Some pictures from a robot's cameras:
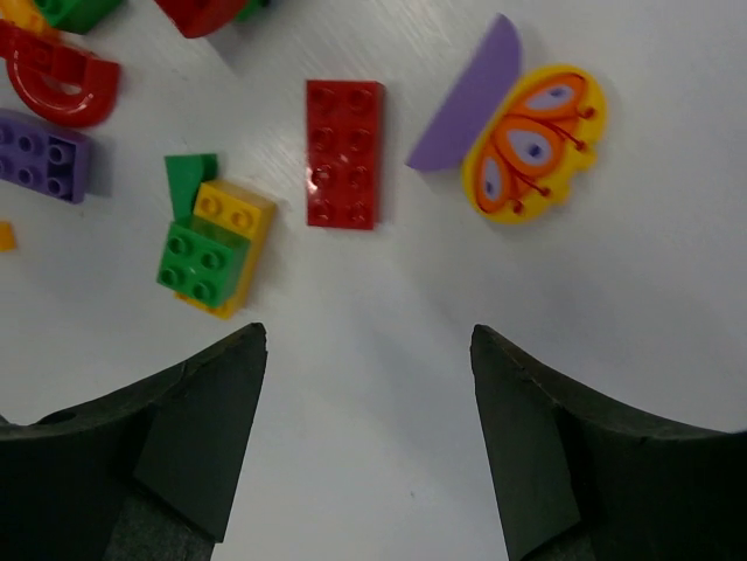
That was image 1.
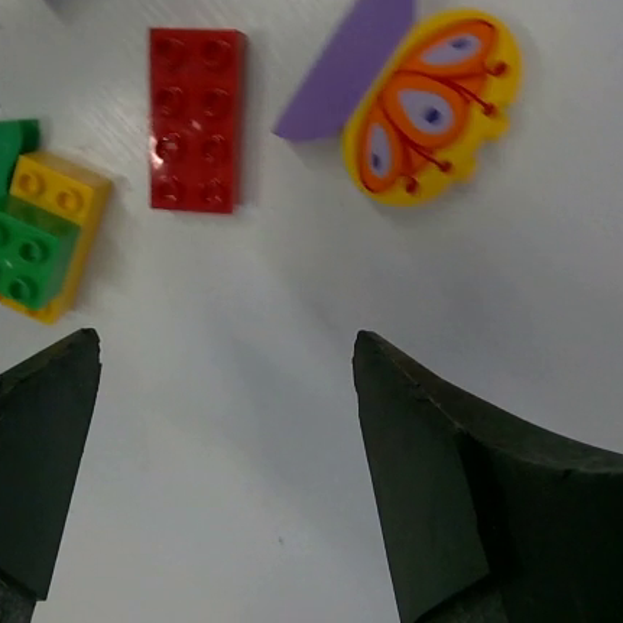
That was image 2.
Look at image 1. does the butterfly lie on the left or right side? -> Right.
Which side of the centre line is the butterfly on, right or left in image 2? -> Right.
